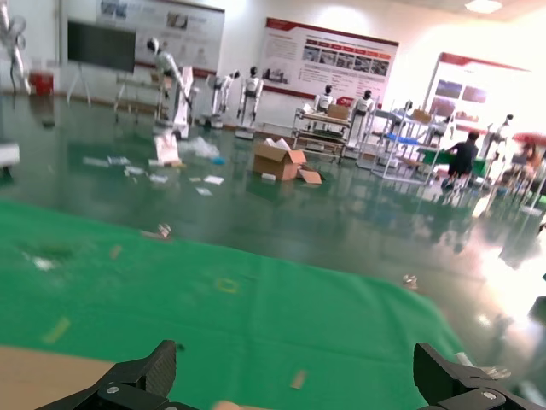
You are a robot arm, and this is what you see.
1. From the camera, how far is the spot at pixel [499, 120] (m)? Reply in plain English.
Maybe 6.31 metres.
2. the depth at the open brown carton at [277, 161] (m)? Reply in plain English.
It's roughly 4.14 metres from the lens.
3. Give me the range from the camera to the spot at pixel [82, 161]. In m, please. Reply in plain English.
Roughly 3.57 metres from the viewpoint.
